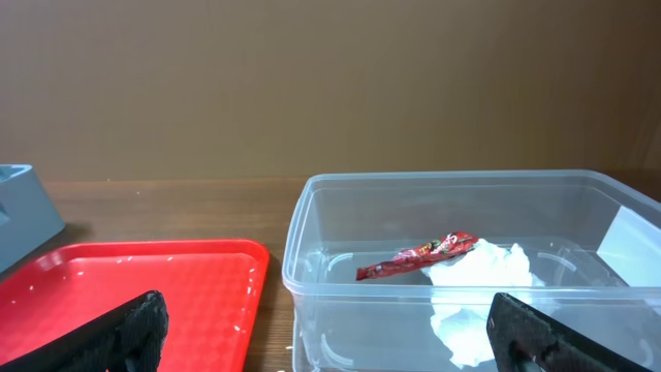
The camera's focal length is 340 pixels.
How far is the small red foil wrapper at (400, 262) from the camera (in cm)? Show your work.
Actual span: about 13.7 cm
Edges: (356, 278), (477, 236)
Apparent span = sqrt((477 - 356)^2 + (278 - 236)^2) = 128 px
Depth = focal length * actual span / apparent span = 340 * 13.7 / 128 = 36.4 cm
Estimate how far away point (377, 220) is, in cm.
40.2
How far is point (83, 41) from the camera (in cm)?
55.0
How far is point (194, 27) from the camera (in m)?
0.531
